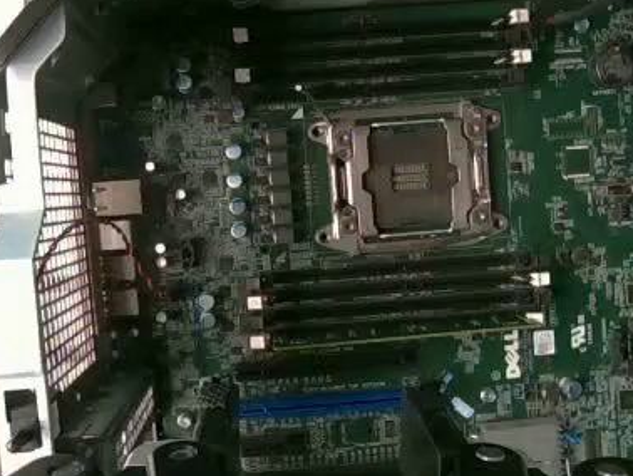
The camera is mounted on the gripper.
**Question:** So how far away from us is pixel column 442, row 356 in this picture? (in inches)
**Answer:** I'd estimate 14.2 inches.

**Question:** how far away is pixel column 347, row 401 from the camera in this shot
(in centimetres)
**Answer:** About 35.7 centimetres from the camera.

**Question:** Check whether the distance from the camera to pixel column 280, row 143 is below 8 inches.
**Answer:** no

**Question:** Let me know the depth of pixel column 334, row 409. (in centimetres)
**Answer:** Looks like 35.7 centimetres.

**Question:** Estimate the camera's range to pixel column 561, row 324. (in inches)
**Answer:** Depth: 14.3 inches.

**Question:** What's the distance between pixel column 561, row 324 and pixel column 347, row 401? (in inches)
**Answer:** About 4.9 inches, straight-line.

